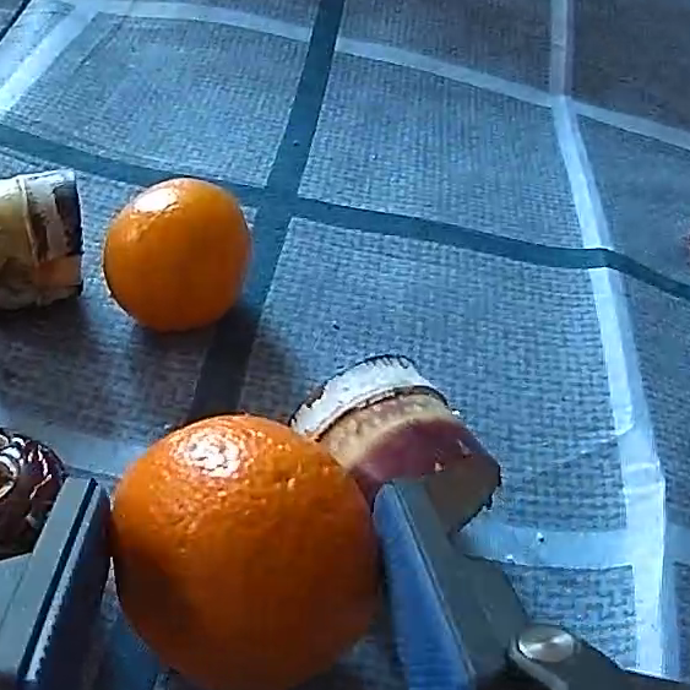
The small orange fruit near [244, 550] or the bright round orange near [177, 246], farther from camera?

The bright round orange.

To grasp the bright round orange near [177, 246], what opening width is needed?

1.4 inches.

